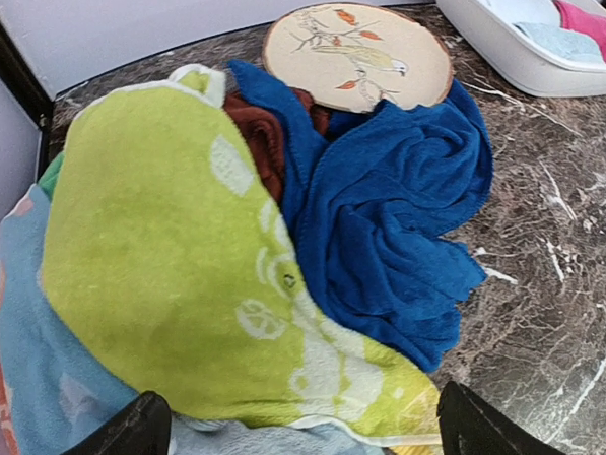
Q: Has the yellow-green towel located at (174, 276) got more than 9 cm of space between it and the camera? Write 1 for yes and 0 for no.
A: 1
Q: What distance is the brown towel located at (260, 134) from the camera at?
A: 23.9 cm.
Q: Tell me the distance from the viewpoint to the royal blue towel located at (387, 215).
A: It's about 22.1 cm away.
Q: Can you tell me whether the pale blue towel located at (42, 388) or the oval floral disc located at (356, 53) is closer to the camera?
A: The pale blue towel, I think.
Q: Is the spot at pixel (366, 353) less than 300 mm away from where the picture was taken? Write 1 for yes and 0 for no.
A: 1
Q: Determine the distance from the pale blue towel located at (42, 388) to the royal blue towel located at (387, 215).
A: Around 25.9 cm.
